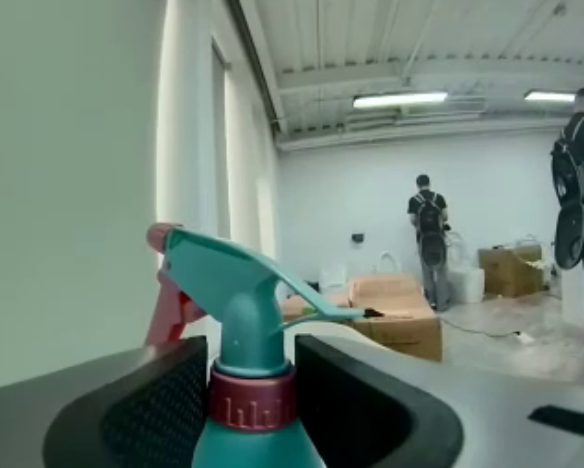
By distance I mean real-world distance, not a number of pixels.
**Question:** Judging from the image, how far is the spot at pixel (391, 280) from the spot at pixel (470, 319)?
**Answer:** 1.6 m

**Question:** So is the spot at pixel (391, 280) further from the camera than 0.9 m, would you say? Return a boolean.
**Answer:** true

**Question:** What is the depth value of the spot at pixel (198, 69)?
**Answer:** 1.1 m

